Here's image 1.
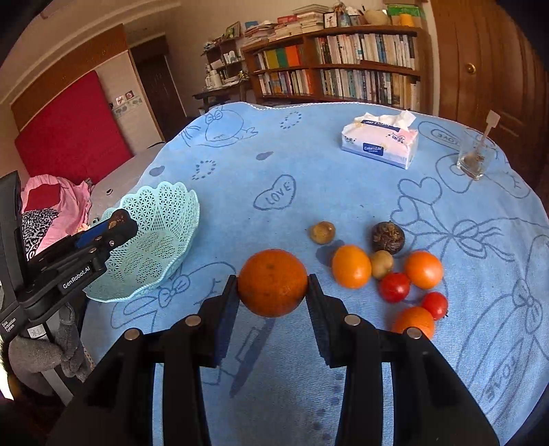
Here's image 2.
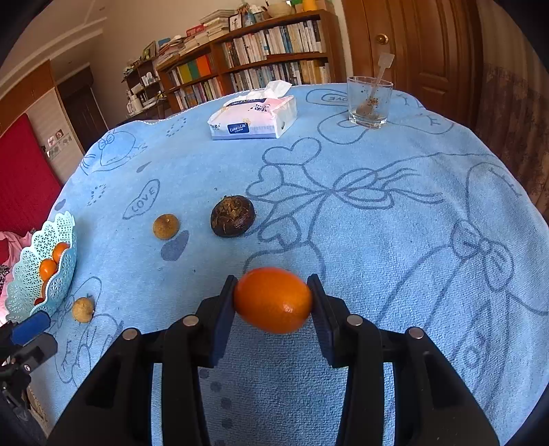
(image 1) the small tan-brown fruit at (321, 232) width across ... 2.9 cm.
